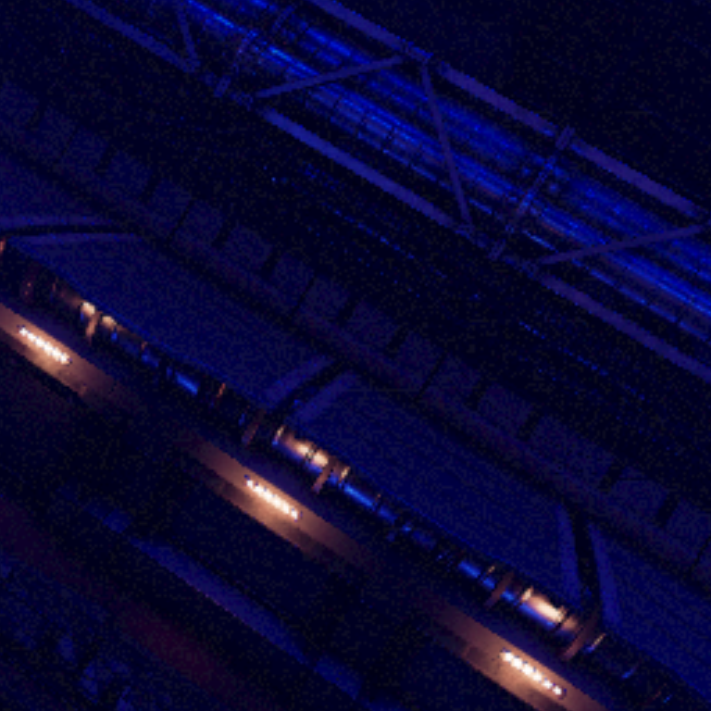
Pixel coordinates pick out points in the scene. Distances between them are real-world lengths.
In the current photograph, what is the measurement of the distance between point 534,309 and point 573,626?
5.33m

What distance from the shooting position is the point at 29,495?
1730 centimetres

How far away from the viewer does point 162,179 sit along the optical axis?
1552 cm

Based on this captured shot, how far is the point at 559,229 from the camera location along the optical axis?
13.0 meters

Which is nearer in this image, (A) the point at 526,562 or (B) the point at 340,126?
(A) the point at 526,562

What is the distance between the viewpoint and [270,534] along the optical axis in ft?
55.3

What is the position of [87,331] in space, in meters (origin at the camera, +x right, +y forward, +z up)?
(-4.90, 16.31, 0.53)

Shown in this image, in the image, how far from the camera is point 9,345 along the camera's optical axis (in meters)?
16.5

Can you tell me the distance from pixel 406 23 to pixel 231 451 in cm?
1502

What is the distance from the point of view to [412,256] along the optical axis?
16.2m

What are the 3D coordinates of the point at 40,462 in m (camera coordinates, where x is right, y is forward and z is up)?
(-6.03, 17.37, -1.92)

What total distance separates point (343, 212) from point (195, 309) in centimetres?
358

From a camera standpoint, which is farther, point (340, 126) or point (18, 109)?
point (18, 109)

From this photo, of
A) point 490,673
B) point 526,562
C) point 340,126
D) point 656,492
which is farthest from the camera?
point 490,673

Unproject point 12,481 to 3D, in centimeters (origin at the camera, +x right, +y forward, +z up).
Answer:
(-656, 1742, -229)

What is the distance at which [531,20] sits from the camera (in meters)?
32.6

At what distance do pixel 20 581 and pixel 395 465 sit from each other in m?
6.23

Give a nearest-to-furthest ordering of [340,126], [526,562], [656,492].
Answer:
[526,562] < [340,126] < [656,492]

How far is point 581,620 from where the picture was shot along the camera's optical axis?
15435 mm

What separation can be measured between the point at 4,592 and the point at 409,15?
1885 centimetres

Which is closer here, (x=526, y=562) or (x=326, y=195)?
(x=526, y=562)

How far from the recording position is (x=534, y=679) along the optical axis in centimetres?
1534

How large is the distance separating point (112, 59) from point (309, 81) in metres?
4.50
